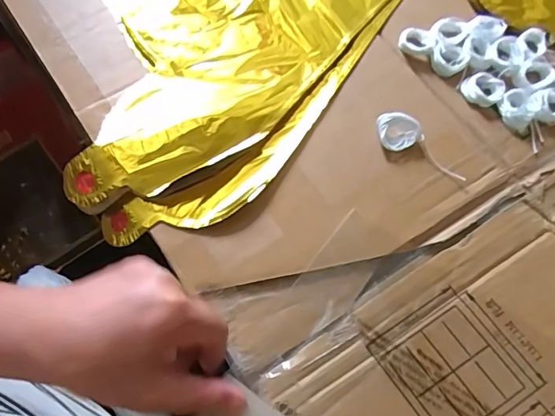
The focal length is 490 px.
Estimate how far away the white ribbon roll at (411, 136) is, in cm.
35.9
